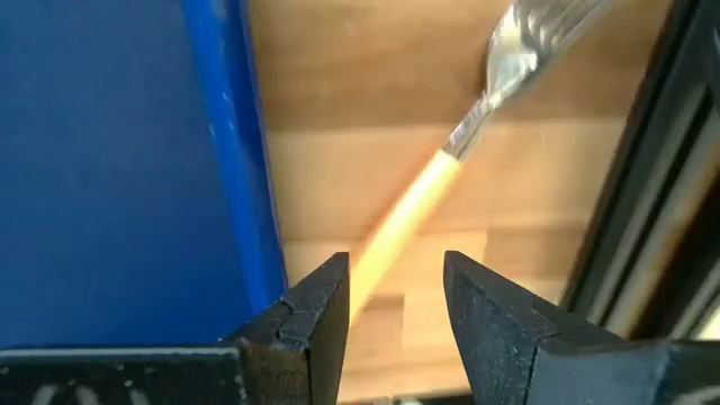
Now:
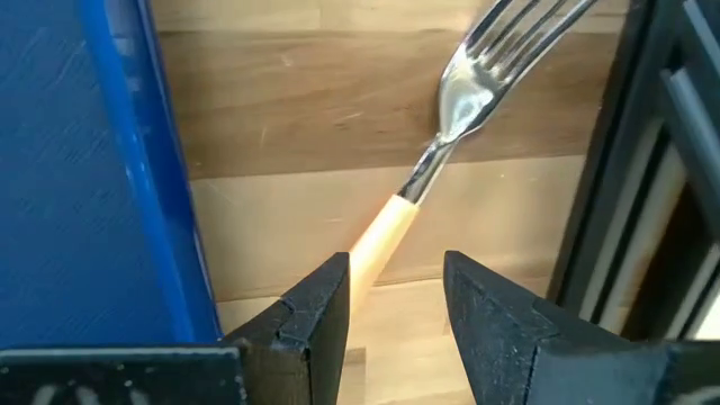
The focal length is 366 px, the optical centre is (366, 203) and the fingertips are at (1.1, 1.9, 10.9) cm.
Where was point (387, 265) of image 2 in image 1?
[431, 217]
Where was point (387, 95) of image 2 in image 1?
[437, 56]
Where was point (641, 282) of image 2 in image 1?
[676, 247]
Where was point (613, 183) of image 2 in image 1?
[651, 149]
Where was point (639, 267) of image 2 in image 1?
[673, 232]
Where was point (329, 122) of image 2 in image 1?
[383, 81]
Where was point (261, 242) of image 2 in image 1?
[322, 193]
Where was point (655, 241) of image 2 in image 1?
[691, 208]
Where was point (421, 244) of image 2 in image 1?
[463, 200]
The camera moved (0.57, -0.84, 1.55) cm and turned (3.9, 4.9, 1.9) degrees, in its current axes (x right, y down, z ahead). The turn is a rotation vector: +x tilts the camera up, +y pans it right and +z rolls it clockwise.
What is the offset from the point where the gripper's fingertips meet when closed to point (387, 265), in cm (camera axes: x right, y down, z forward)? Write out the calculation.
Match in image 1: (431, 217)
Lens distortion: small
Without the rotation = (431, 217) rotated by (-3.9, -4.9, -1.9) degrees = (400, 240)
Disparity in y = 240 - 265 = -25 px
Pixels from centre = 240 - 203 = 37 px
Depth = (focal length · move down - pixels from centre · move ahead) / disparity = (366 · (-0.84) - 37 · 1.55) / (-25) = (-307.44 - 57.35) / (-25) = -364.79 / (-25) = 14.6 cm
Right of the camera = (x - centre x) · depth / focal length = (387 - 366) · 14.6 / 366 = 0.8 cm
Down from the camera = (y - centre y) · depth / focal length = (265 - 203) · 14.6 / 366 = 2.5 cm
Offset = (right, down, depth) - fingertips = (0.8, 2.5, 14.6) - (1.1, 1.9, 10.9) = (-0.3, 0.6, 3.7) cm
Between the fingers? no
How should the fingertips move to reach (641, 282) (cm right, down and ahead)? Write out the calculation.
Match in image 1: (676, 247)
Lens distortion: small
Without the rotation = (676, 247) rotated by (-3.9, -4.9, -1.9) degrees = (630, 260)
Disparity in y = 260 - 282 = -22 px
Pixels from centre = 260 - 203 = 57 px
Depth = (focal length · move down - pixels from centre · move ahead) / disparity = (366 · (-0.84) - 57 · 1.55) / (-22) = (-307.44 - 88.35) / (-22) = -395.79 / (-22) = 18.0 cm
Right of the camera ≈ 13.7 cm
Down from the camera ≈ 4.0 cm
Offset = (right, down, depth) - fingertips = (13.7, 4.0, 18.0) - (1.1, 1.9, 10.9) = (12.6, 2.1, 7.1) cm
Between the fingers? no
